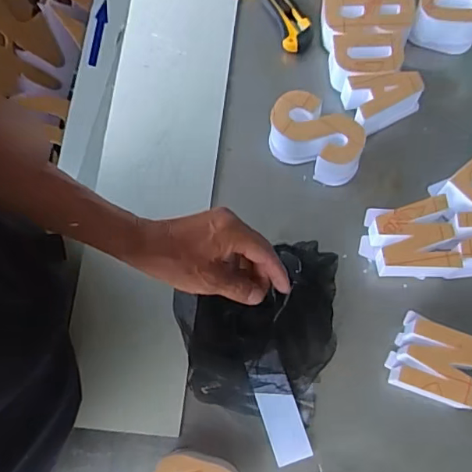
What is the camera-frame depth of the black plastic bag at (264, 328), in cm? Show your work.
Opposite edges: (304, 241), (305, 424)
True span across the view ≈ 19.9 cm
Span in pixels = √((305 - 304)² + (424 - 241)²) = 183 px
Focal length ≈ 490 px
Distance = focal length × true span / span in pixels = 490 × 19.9 / 183 = 53.3 cm
